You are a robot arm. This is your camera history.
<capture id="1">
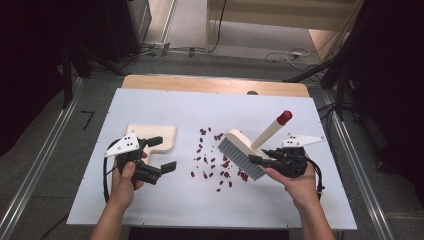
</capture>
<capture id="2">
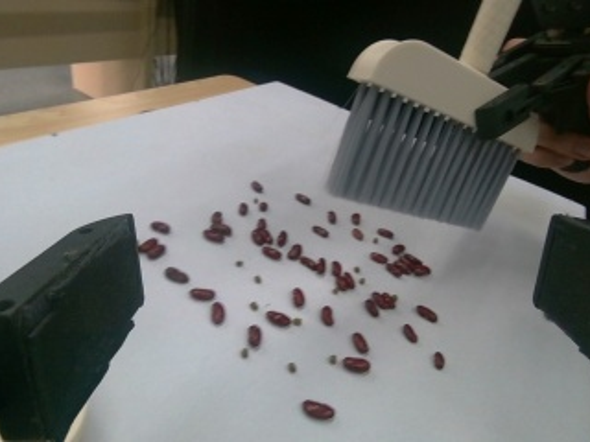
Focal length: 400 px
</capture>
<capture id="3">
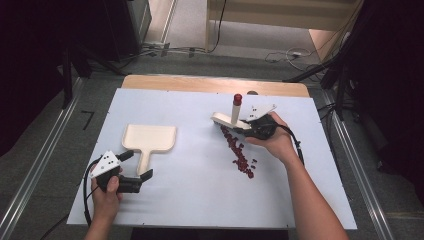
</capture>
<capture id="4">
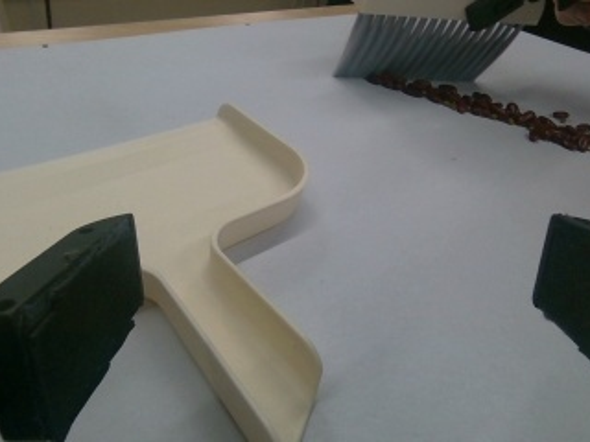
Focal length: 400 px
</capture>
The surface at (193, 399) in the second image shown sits 8.1in from the camera.
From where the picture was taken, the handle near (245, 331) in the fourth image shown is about 5.8in away.
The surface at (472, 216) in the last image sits 8.7in from the camera.
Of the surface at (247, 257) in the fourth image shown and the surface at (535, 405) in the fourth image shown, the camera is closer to the surface at (535, 405) in the fourth image shown.
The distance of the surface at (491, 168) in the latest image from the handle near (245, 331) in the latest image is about 8.0in.
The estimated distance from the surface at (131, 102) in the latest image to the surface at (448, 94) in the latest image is 10.0in.
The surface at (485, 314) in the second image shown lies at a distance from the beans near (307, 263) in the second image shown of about 5.7in.
